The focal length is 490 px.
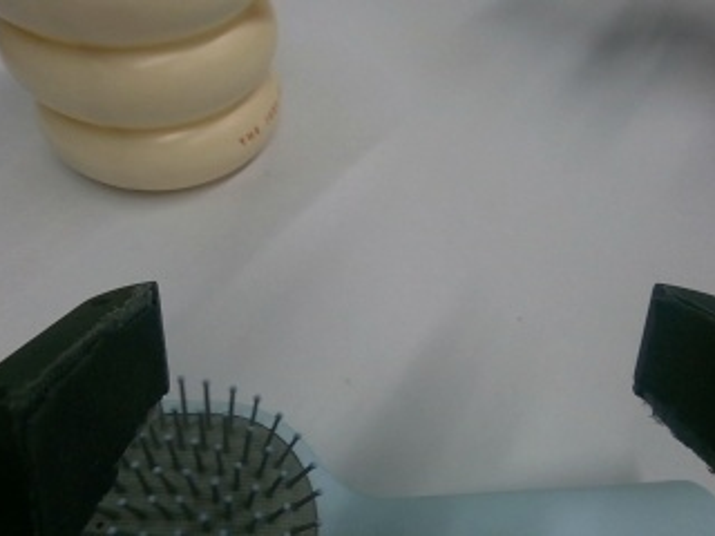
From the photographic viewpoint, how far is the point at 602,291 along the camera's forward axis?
0.674 feet

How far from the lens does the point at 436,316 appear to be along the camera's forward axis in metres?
0.190

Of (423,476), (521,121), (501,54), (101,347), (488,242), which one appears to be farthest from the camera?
(501,54)

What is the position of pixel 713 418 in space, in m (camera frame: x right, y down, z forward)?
(0.055, 0.023, 0.075)

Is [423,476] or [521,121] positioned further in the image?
[521,121]

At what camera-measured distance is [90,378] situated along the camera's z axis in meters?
0.066

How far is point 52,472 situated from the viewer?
5.8 centimetres

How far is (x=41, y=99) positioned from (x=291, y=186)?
0.100 metres

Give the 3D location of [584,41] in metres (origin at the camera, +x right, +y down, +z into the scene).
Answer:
(0.150, -0.150, 0.319)

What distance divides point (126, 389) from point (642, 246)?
224mm

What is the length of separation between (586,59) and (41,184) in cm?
31.5

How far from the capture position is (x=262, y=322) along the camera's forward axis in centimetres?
18.1

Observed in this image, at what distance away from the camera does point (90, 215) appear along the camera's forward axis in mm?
201

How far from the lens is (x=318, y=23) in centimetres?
30.0

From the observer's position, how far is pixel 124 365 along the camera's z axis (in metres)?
0.074

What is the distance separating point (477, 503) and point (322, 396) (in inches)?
2.33

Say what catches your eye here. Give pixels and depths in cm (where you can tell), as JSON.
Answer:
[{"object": "bristles", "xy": [220, 487]}, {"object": "handle", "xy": [508, 510], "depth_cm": 13.9}]

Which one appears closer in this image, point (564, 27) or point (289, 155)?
point (289, 155)
